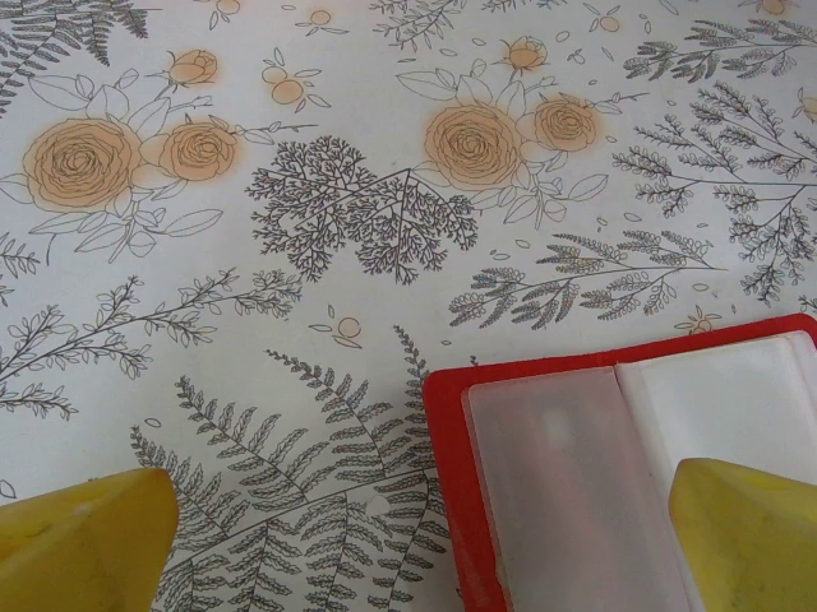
**From the wrist camera view, how far is the red cover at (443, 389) from the fingertips? Reply in plain English.**
It measures 6.7 cm.

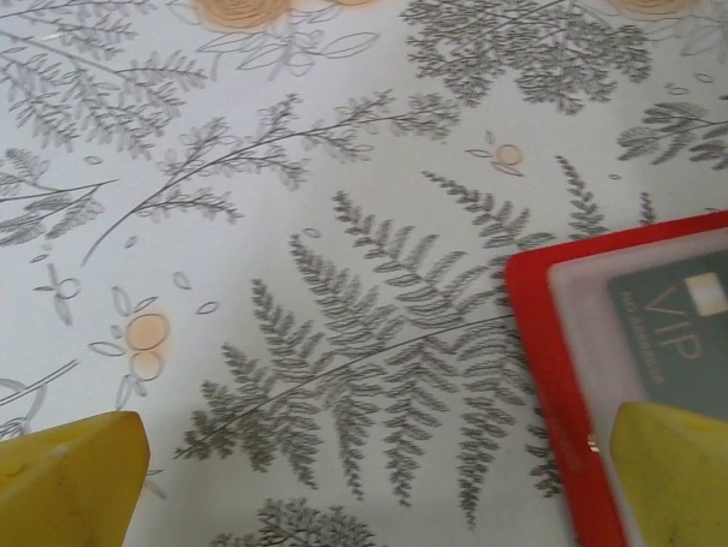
**From the wrist camera view, how far is the red cover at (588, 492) from the fingertips? Reply in plain English.**
It measures 6.7 cm.

